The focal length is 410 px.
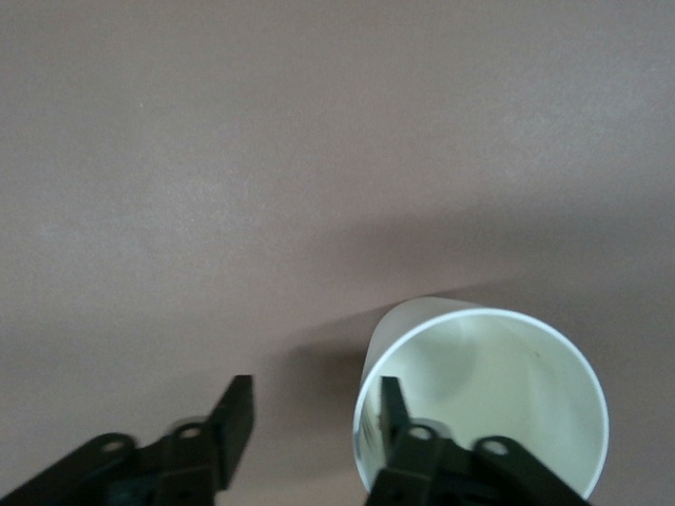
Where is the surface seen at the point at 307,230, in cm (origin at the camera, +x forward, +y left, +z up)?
(20.2, 1.6, 1.3)

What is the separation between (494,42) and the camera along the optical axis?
7.68 inches

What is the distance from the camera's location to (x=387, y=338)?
143 millimetres

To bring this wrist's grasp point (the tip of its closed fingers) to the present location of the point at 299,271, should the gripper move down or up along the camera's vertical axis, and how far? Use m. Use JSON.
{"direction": "up", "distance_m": 0.055}

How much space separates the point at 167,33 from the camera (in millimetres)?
196

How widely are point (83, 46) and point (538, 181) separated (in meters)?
0.232

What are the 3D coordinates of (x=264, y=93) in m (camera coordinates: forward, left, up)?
(0.198, 0.037, 0.080)

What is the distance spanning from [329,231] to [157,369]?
0.113 metres

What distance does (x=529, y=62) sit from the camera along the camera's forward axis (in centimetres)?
19.5

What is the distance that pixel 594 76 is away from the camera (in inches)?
7.70

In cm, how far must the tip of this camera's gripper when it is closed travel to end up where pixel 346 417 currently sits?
5.1

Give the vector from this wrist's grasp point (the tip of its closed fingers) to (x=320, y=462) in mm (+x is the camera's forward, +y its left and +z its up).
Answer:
(47, 0, -44)

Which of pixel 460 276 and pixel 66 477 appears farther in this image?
pixel 460 276

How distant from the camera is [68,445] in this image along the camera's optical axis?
0.696 feet

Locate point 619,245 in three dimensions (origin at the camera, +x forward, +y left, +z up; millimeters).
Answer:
(201, -138, 6)

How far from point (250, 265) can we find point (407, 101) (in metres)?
0.111

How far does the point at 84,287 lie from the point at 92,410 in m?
0.065

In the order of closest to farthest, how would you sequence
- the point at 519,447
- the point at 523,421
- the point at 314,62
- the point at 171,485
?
the point at 171,485 < the point at 519,447 < the point at 523,421 < the point at 314,62

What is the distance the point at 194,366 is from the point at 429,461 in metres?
0.144

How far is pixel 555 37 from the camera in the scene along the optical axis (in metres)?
0.194

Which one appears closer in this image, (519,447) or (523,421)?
(519,447)

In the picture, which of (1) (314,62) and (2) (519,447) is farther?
(1) (314,62)

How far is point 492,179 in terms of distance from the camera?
0.200 m

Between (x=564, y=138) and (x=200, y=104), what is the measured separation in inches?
7.02

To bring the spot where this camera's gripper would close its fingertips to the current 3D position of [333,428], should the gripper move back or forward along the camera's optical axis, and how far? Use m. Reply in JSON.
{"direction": "forward", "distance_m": 0.045}

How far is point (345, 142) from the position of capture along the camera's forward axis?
199mm

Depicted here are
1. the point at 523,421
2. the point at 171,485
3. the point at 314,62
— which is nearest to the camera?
the point at 171,485
